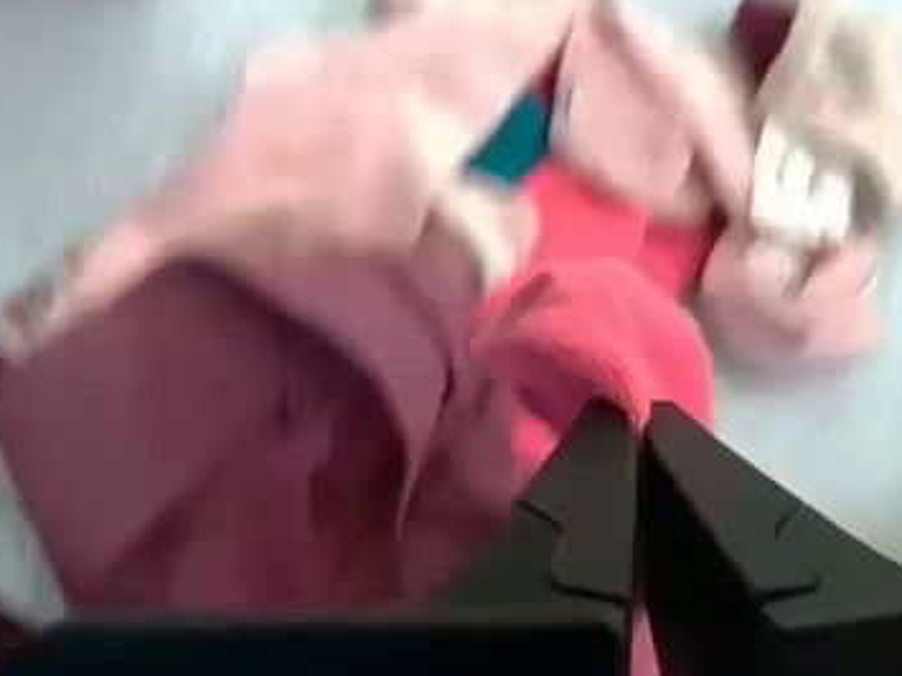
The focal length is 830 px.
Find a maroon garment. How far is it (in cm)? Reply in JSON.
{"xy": [255, 443], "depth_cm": 19.1}
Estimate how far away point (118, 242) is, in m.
0.205
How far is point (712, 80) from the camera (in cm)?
28.6
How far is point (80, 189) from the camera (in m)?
0.243
